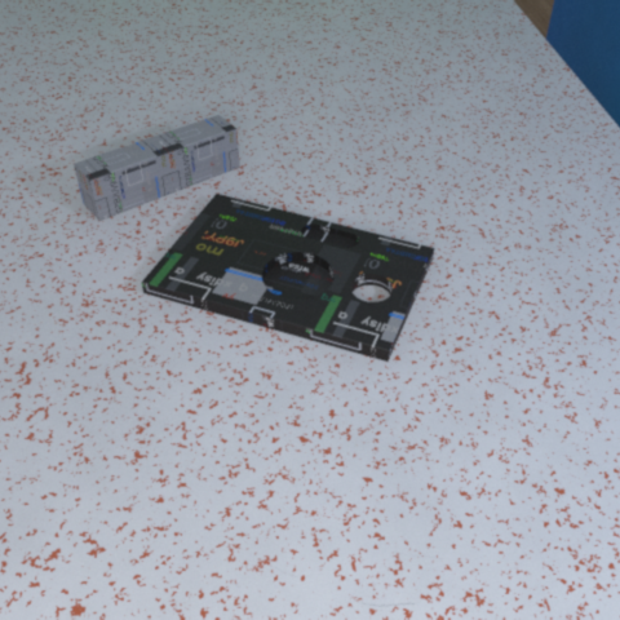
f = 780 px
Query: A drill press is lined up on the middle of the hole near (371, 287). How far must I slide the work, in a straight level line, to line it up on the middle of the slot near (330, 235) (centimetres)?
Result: 6
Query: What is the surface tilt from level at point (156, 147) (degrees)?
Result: 1
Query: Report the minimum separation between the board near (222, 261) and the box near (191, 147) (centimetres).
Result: 3
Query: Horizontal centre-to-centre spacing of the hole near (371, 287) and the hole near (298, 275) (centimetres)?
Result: 5
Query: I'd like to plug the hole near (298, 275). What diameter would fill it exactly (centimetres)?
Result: 5
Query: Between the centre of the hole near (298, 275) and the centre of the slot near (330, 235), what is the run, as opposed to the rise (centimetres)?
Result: 5
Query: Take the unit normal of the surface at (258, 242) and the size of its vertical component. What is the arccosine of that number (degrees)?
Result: 0
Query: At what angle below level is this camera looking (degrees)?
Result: 44
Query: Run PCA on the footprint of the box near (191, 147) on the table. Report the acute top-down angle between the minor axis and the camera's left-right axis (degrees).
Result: 53
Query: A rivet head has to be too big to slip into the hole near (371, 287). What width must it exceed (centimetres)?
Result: 3
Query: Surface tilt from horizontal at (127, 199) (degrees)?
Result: 90
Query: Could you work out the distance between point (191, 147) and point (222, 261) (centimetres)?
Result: 11
